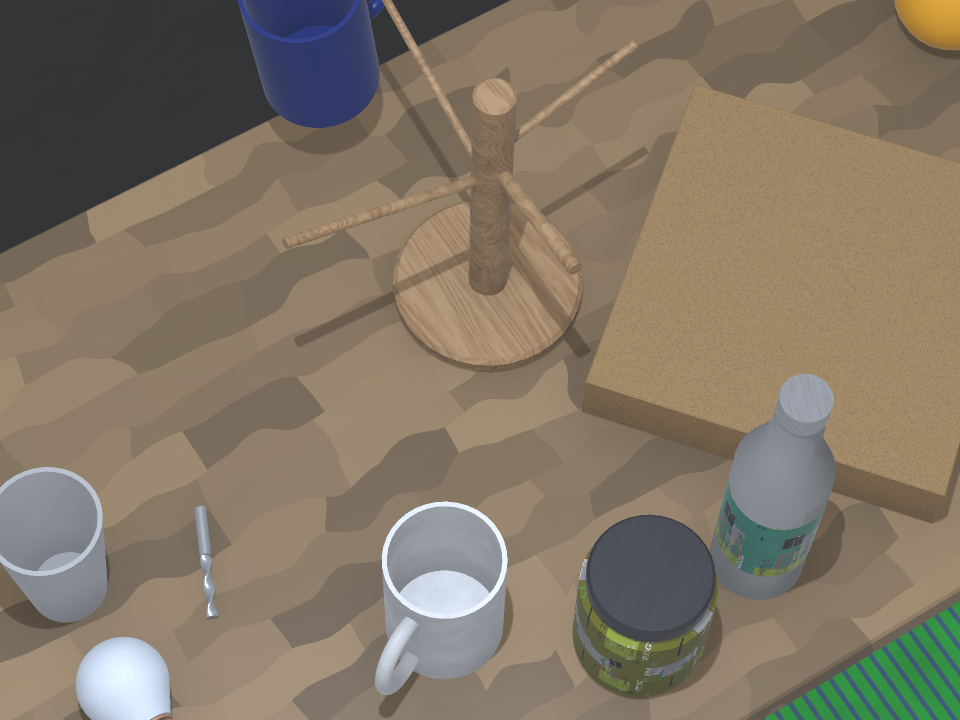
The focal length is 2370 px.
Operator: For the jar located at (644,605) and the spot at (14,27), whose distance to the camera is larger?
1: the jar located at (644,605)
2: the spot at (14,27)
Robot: 2
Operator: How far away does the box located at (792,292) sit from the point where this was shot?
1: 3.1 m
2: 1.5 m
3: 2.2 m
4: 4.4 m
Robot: 2
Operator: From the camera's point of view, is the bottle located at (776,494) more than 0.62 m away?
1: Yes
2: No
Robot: 1
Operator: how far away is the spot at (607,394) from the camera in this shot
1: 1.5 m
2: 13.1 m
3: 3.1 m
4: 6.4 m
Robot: 1
